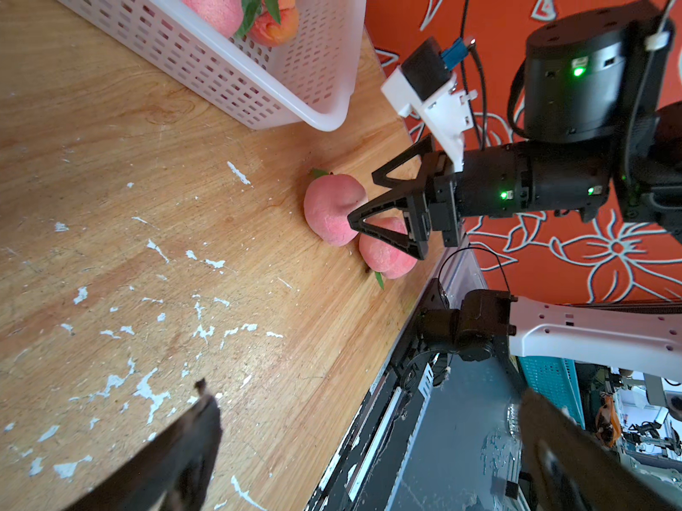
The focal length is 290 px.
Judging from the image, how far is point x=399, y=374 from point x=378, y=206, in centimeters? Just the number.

26.6

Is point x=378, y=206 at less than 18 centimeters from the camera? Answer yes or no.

no

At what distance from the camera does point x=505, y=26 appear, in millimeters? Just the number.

460

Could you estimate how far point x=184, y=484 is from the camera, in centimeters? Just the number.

8.6

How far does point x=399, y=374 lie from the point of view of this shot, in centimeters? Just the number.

42.5

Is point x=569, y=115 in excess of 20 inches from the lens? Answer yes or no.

no

